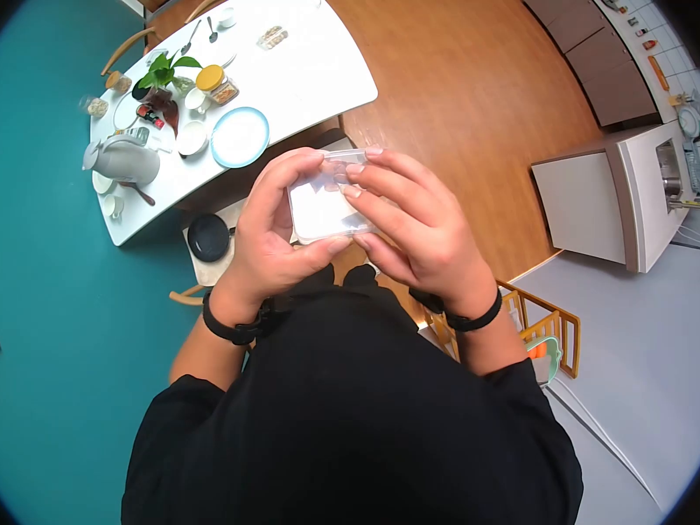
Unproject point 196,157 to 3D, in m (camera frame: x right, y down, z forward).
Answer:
(-0.510, -0.356, 0.744)

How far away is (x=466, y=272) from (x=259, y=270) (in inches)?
7.28

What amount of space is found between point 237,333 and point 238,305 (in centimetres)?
4.7

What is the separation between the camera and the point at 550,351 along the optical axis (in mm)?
660

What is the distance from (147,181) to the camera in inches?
29.58

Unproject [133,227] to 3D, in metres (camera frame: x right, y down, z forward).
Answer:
(-0.834, -0.141, 0.784)

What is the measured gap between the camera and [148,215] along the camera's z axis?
0.783m

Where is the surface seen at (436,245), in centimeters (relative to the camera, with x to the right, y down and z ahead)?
(6.5, -1.3, 19.5)

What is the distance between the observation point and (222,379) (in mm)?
307

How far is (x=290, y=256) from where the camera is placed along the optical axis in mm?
215

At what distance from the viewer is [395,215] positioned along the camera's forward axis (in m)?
0.191

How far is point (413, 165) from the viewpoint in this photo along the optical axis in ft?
0.660

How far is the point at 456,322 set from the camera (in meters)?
0.294

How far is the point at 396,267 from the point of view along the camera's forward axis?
0.219 meters
